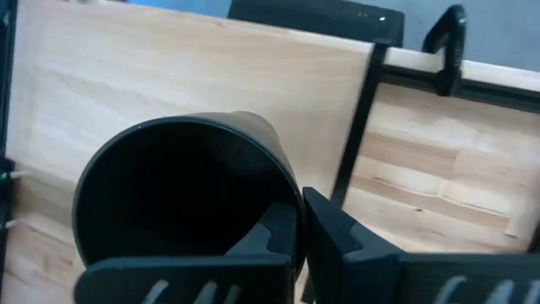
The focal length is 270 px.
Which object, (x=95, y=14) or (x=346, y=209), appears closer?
(x=95, y=14)

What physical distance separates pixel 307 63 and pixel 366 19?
54.5cm

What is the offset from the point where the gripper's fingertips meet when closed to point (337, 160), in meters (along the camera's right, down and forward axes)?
(0.043, -0.012, 0.122)

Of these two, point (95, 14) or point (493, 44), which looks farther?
point (493, 44)

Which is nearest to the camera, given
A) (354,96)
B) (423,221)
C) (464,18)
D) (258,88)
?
(354,96)

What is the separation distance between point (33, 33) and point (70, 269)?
44.4 cm

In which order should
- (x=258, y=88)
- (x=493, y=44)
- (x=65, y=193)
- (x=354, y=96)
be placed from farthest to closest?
1. (x=493, y=44)
2. (x=65, y=193)
3. (x=258, y=88)
4. (x=354, y=96)

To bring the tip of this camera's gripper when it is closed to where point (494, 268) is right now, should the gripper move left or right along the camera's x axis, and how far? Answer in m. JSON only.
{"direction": "right", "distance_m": 0.017}

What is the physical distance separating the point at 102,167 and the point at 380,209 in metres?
0.341

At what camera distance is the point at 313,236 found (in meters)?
0.083

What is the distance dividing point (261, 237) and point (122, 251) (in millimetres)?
78

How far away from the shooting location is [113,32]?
290 millimetres

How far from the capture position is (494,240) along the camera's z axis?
0.329m

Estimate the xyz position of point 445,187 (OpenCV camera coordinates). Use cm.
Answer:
(21.4, 4.3, 34.0)

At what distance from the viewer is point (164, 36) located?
272 mm

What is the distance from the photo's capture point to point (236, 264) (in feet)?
0.114

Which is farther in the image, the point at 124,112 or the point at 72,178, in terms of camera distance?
the point at 72,178

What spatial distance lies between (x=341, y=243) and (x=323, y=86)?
7.28 inches

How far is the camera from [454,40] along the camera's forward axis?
0.287 m

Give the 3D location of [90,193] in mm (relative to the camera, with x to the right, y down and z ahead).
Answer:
(-69, 15, 101)

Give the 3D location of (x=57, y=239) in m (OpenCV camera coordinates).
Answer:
(-0.431, 0.171, 0.538)

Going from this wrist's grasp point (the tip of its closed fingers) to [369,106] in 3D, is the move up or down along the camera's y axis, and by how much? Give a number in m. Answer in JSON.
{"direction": "up", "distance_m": 0.050}

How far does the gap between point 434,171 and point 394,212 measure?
2.83 inches

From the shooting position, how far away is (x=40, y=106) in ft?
1.072

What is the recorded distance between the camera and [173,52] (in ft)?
0.887

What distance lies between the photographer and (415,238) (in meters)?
0.354

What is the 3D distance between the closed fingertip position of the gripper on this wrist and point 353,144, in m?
0.097
